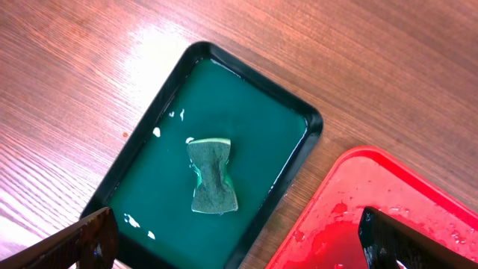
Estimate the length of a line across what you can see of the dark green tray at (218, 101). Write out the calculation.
Actual size ≈ 20.1 cm
Edge pixels: (134, 131), (268, 216)
Size in pixels = √((268 - 134)² + (216 - 131)²) = 159 px
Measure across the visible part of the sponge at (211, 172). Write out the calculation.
Actual size ≈ 9.1 cm
Edge pixels: (209, 138), (215, 213)
Size in pixels = √((215 - 209)² + (213 - 138)²) = 75 px
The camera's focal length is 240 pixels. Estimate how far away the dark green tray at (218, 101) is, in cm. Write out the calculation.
Depth = focal length × actual size / size in pixels = 240 × 20.1 / 159 = 30.3 cm
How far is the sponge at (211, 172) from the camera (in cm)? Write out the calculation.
Depth = focal length × actual size / size in pixels = 240 × 9.1 / 75 = 29.1 cm
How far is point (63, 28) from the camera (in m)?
0.318
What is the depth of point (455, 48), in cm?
33.8
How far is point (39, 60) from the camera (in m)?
0.315
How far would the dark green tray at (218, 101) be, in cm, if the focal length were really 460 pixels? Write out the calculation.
Depth = focal length × actual size / size in pixels = 460 × 20.1 / 159 = 58.2 cm
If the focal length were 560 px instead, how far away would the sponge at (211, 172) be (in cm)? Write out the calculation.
Depth = focal length × actual size / size in pixels = 560 × 9.1 / 75 = 67.9 cm
